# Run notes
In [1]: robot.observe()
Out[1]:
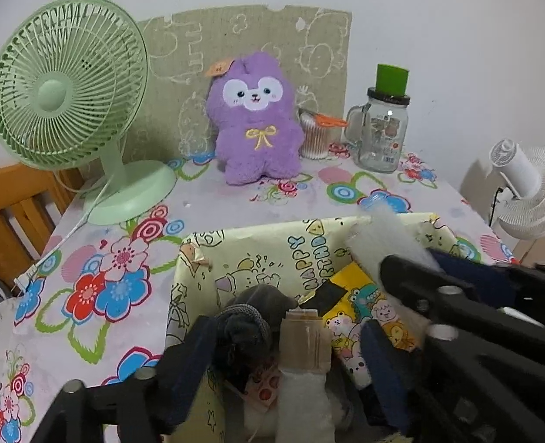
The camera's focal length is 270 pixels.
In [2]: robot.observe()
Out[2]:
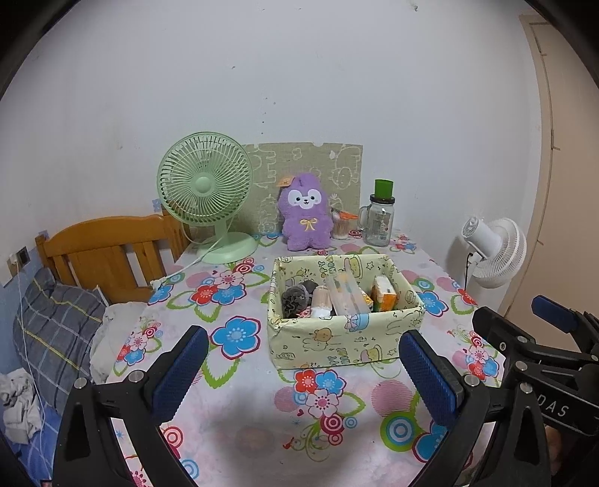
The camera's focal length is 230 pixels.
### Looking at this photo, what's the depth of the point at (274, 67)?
~48.4cm

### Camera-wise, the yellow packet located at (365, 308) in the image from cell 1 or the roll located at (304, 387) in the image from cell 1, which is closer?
the roll

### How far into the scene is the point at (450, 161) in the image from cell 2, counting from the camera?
~66.0cm

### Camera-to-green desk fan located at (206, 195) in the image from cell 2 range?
~43.7cm

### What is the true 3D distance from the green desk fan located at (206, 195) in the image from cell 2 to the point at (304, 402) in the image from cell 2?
~41.8cm

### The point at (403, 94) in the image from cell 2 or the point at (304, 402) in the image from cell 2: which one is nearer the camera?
the point at (304, 402) in the image from cell 2

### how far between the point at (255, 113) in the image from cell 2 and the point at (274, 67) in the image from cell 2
~16.2cm

